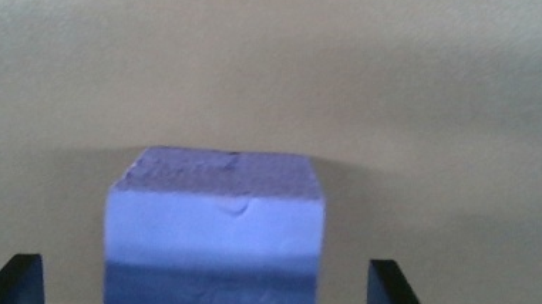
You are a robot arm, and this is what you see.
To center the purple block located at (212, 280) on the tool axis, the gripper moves 3mm to the right and 11mm up.
